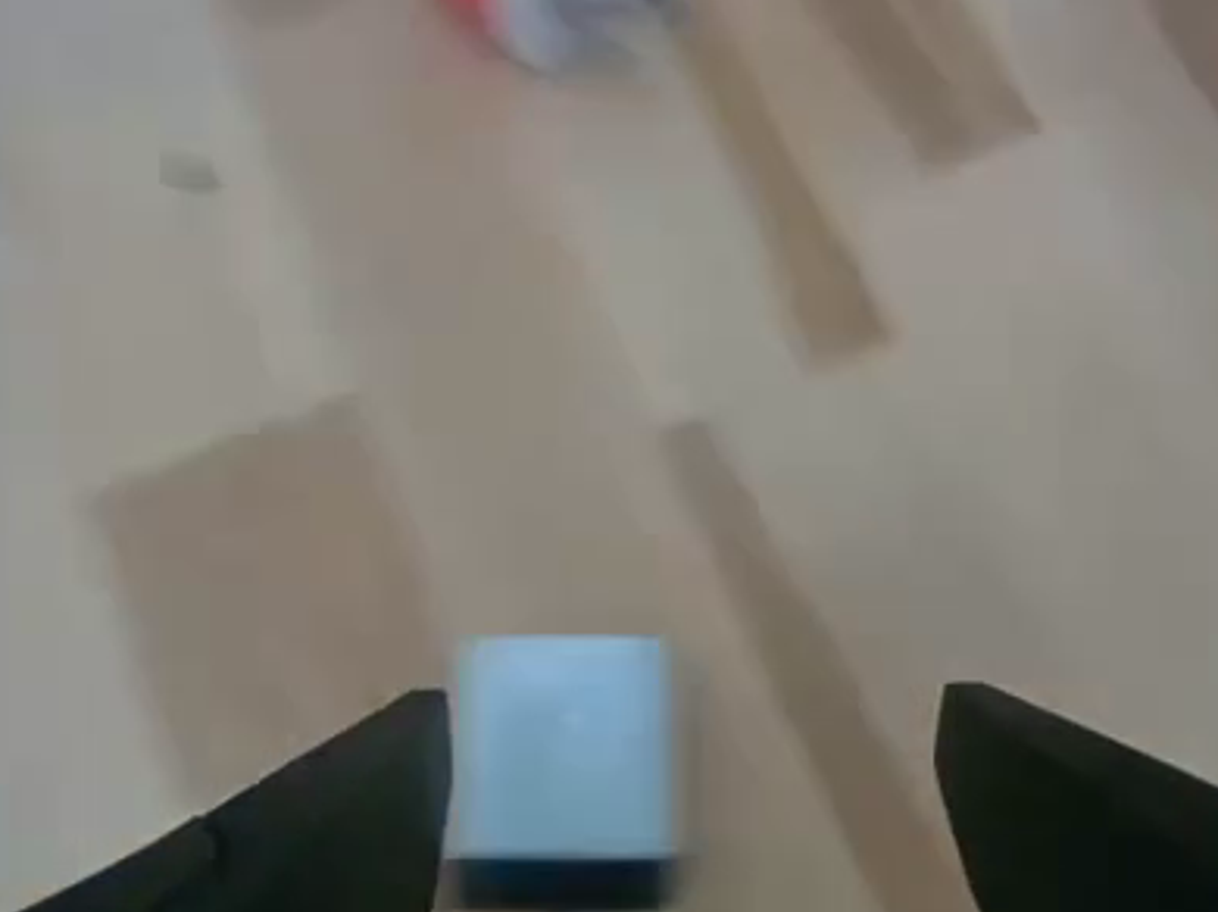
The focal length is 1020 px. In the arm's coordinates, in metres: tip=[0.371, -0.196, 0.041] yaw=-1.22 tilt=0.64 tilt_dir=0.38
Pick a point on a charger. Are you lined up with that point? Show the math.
Charger: pixel (563, 776)
Going straight down, the gripper lands at: (687, 774)
Gap right in the picture ≈ -0.018 m
Gap up in the picture ≈ -0.003 m
Picture right, in the arm's axes = (cos(yaw), sin(yaw)) = (cos(-1.22), sin(-1.22)) = (0.344, -0.939)
Picture up, in the arm's axes = (-sin(yaw), cos(yaw)) = (0.939, 0.344)
Move = gap right × picture right + gap up × picture up = -0.018 × (0.344, -0.939) + (-0.003) × (0.939, 0.344) = (-0.009, 0.016) m
Goal = tip + move = (0.371, -0.196) + (-0.009, 0.016) = (0.362, -0.180) m
Length of the move = √((-0.009)² + 0.016²) = 0.018 m
Lined up (within 0.02 m)? 0.018 < 0.02, so yes
